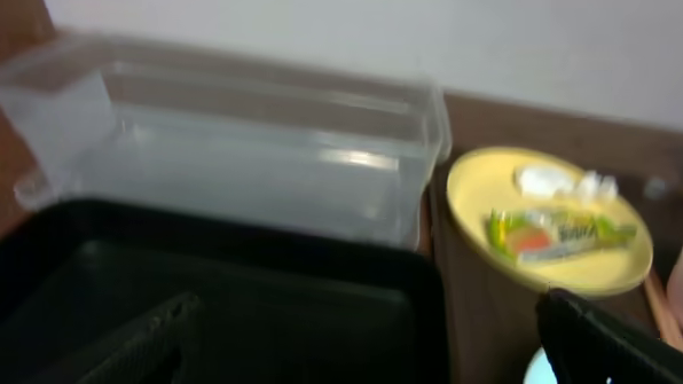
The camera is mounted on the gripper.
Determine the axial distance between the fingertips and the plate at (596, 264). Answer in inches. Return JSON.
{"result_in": 7.3}
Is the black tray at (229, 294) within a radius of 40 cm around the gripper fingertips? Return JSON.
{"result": true}
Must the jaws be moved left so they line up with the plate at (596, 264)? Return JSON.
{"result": false}
